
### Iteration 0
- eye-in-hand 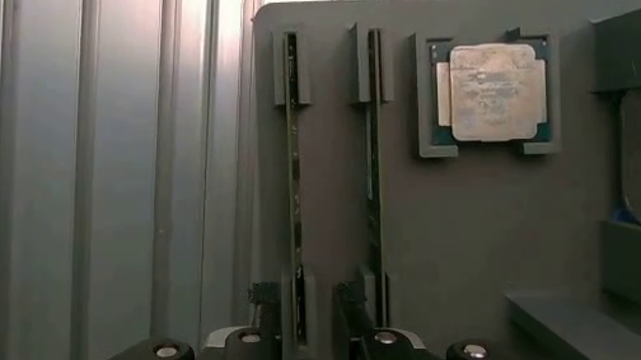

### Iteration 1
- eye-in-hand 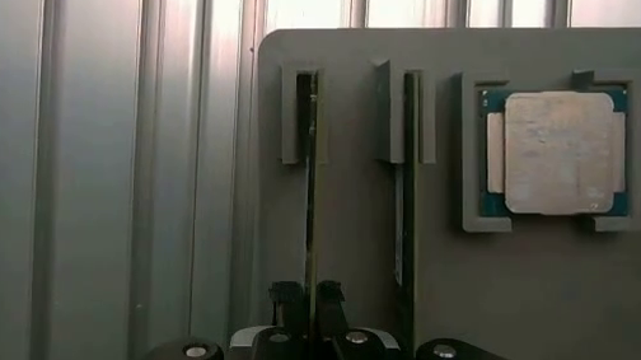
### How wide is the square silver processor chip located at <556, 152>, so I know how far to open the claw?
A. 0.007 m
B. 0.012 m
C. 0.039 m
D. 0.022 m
C. 0.039 m

